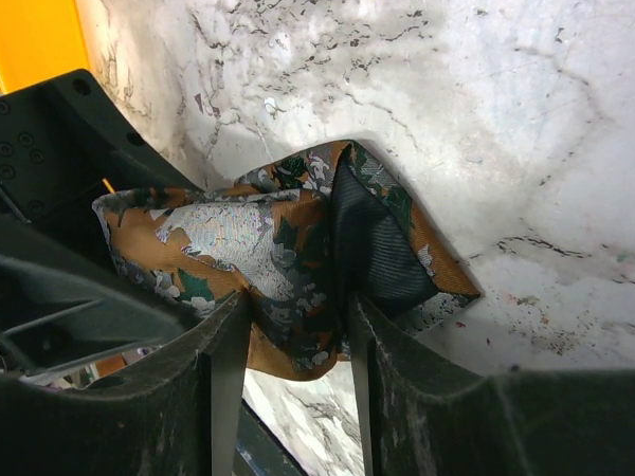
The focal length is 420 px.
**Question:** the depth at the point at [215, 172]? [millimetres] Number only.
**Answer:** 212

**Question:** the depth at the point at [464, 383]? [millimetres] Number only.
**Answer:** 69

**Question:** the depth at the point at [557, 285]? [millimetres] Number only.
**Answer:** 92

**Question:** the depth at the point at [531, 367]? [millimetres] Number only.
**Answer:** 104

